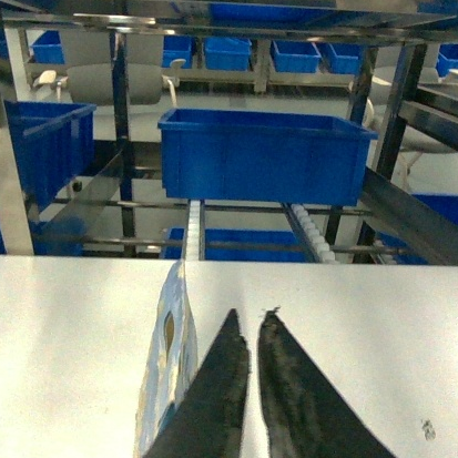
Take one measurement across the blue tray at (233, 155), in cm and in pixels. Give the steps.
True span ≈ 42.6 cm
Edges: (162, 152), (364, 161)
Apparent span = √((364 − 162)² + (161 − 152)²) = 202 px
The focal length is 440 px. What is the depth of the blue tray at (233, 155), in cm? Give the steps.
Distance = focal length × true span ÷ apparent span = 440 × 42.6 ÷ 202 = 92.8 cm
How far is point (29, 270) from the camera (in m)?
0.558
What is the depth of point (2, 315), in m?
0.491
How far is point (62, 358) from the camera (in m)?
0.444
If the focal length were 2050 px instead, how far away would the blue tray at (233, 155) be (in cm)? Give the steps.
Distance = focal length × true span ÷ apparent span = 2050 × 42.6 ÷ 202 = 432.3 cm
